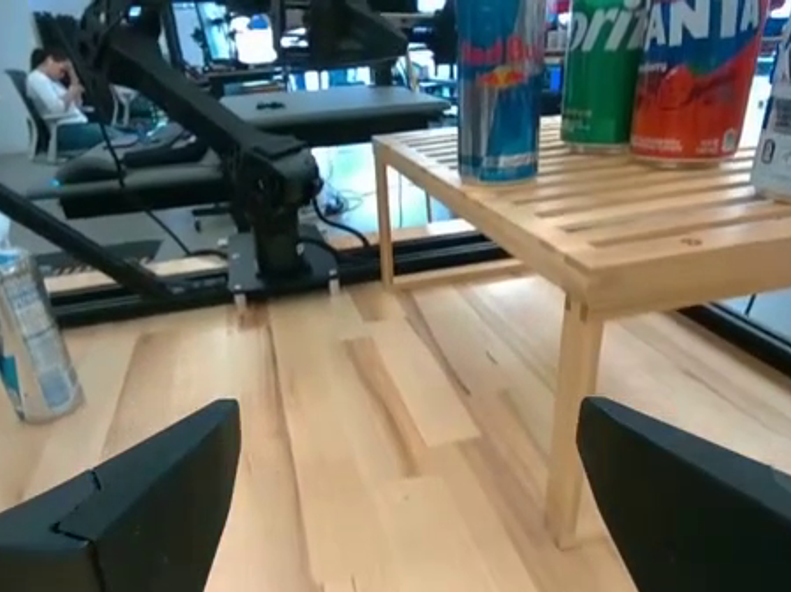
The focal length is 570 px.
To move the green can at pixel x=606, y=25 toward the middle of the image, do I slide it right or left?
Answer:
left
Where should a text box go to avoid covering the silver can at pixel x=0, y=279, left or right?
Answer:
right
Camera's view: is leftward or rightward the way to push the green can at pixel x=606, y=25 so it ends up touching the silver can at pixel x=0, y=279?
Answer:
leftward
